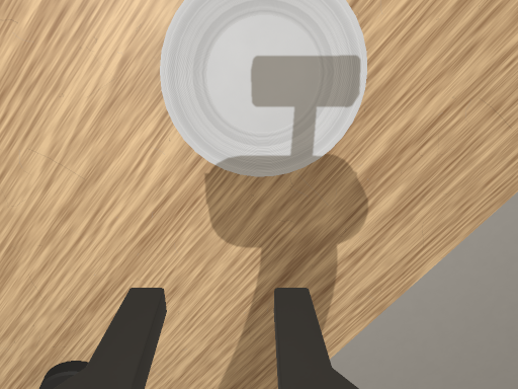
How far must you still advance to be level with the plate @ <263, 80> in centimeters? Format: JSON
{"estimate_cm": 31.0}
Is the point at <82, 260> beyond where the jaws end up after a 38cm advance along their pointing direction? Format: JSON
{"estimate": false}
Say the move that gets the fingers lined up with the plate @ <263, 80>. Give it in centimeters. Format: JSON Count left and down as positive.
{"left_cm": -1.7, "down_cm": -0.5}
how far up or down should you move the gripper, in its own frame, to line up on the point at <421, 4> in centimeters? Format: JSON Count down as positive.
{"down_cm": -7.2}
